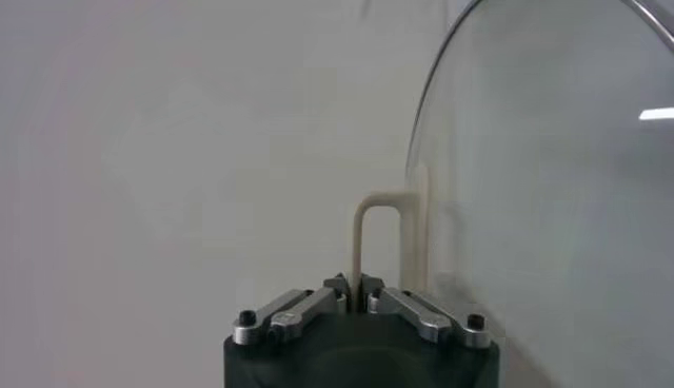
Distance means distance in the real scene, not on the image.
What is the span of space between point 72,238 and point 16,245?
0.334ft

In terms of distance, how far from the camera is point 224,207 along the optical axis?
49.6cm

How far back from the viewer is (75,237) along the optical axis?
536 mm

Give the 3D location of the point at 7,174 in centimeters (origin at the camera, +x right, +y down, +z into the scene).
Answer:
(-53.2, -3.4, 55.2)

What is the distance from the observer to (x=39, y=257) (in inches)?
21.44

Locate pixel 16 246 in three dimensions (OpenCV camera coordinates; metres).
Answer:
(-0.517, 0.081, 0.551)

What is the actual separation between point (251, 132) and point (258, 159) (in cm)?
4.0

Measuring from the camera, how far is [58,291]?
0.54 metres

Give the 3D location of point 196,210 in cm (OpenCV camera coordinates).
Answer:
(-20.7, 2.2, 50.4)

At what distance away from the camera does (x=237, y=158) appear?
0.49 m

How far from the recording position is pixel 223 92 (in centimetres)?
49.4

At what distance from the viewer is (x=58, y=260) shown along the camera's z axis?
1.772 feet

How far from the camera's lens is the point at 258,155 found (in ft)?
1.60

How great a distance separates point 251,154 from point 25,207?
0.39 m

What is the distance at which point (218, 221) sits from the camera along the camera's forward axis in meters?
0.50
